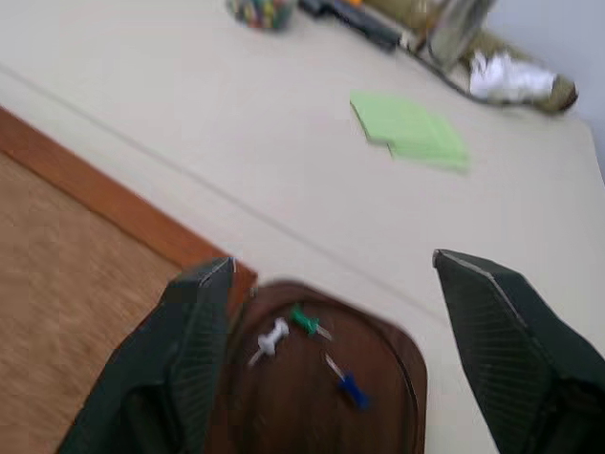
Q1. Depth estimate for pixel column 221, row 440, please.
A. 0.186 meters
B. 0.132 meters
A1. B.

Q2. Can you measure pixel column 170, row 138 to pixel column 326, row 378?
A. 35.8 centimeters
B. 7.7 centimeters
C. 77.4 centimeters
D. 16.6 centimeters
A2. D.

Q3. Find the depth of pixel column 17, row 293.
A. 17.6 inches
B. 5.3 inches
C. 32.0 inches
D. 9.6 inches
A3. B.

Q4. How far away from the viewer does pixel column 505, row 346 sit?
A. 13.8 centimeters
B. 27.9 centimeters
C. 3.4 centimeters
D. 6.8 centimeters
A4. D.

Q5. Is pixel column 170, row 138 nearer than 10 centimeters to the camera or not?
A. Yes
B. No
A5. B.

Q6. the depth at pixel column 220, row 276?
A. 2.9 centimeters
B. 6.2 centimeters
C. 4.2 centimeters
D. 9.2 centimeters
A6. D.

